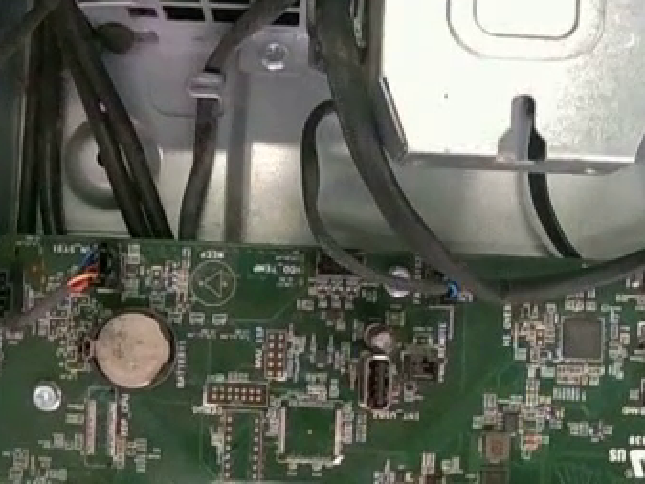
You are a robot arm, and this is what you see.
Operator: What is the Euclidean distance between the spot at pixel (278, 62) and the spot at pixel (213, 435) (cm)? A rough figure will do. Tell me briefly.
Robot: roughly 11 cm
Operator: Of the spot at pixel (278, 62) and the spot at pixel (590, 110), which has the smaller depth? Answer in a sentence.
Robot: It looks like the spot at pixel (590, 110) is nearer.
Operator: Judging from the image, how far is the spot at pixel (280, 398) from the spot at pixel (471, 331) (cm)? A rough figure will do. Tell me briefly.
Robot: About 6 cm, straight-line.
